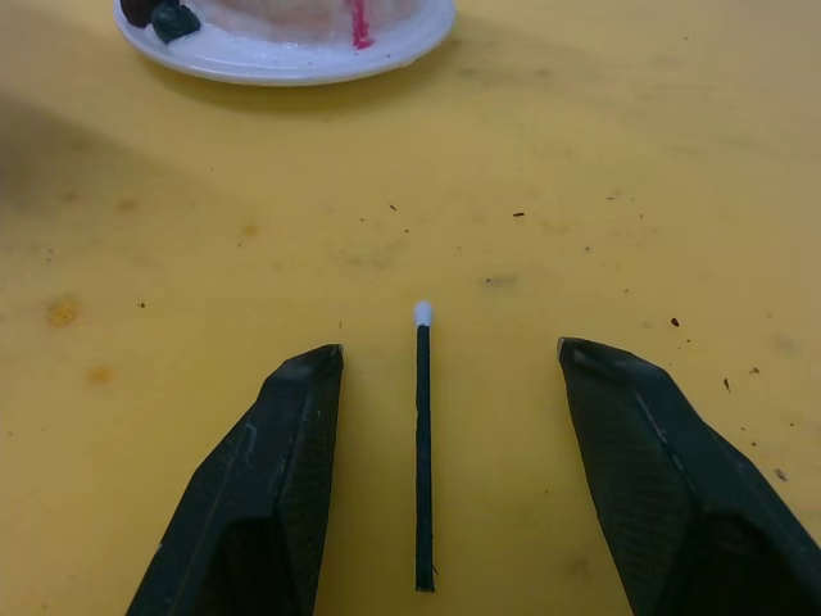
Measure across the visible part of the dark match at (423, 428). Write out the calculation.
Physical size ~ 5.7 cm
Edges: (423, 302), (425, 590)
Size in the image = sqrt((425 - 423)**2 + (590 - 302)**2) = 288 px
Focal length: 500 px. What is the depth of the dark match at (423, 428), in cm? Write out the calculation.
Depth = focal length * physical size / size in the image = 500 * 5.7 / 288 = 9.9 cm
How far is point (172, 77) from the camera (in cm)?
16.6
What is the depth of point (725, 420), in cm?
9.9
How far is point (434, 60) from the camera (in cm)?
18.4
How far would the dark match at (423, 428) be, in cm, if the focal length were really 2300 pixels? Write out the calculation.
Depth = focal length * physical size / size in the image = 2300 * 5.7 / 288 = 45.5 cm
